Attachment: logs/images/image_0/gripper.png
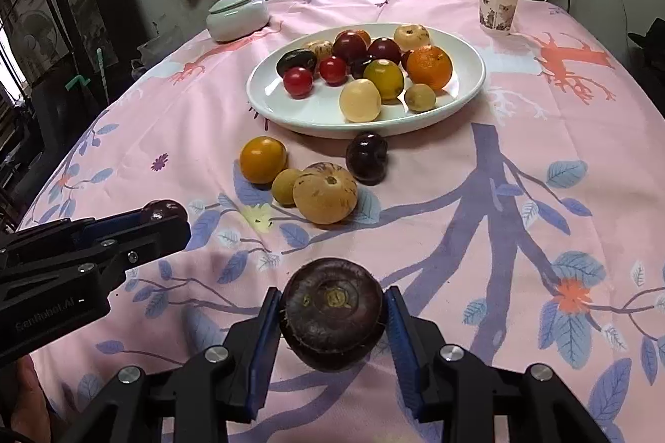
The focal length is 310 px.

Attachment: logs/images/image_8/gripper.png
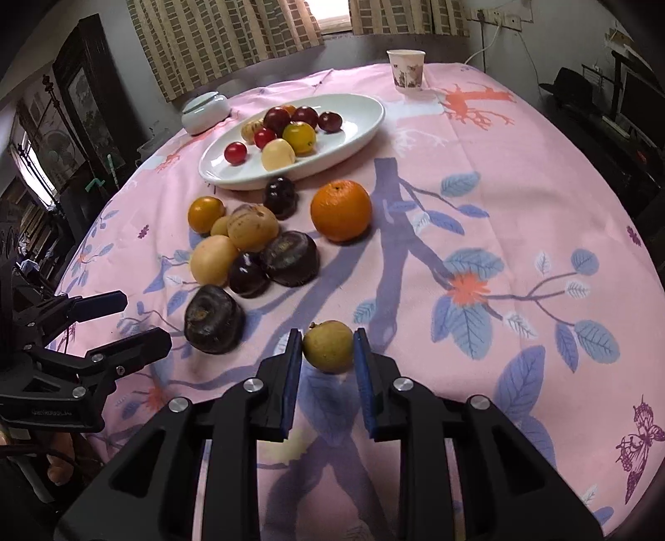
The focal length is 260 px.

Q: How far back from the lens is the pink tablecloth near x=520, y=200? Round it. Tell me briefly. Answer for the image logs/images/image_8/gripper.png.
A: I'd estimate 17 centimeters.
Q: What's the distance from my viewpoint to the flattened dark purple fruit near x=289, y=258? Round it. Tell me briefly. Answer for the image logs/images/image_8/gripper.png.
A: Roughly 17 centimeters.
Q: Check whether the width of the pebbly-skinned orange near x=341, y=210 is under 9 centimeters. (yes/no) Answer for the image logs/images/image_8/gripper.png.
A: Yes.
